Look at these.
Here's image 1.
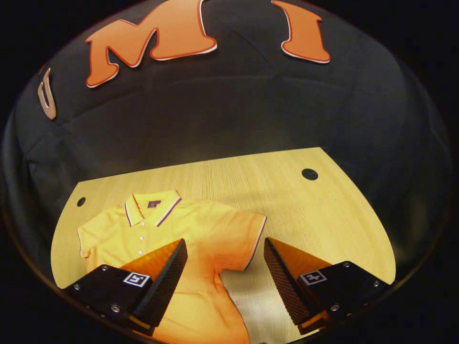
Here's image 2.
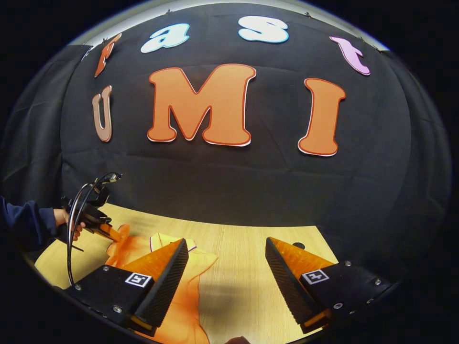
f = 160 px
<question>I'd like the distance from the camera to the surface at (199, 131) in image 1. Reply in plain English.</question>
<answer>Roughly 41.0 centimetres from the viewpoint.</answer>
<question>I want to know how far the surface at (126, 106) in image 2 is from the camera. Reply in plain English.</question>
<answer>Approximately 42.1 centimetres.</answer>
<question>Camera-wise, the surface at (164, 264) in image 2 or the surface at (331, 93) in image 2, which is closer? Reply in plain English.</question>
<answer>The surface at (164, 264) in image 2.</answer>
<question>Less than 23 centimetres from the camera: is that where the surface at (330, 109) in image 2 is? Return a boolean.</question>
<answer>False</answer>
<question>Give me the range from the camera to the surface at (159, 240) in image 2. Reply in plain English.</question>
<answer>I'd estimate 44.6 centimetres.</answer>
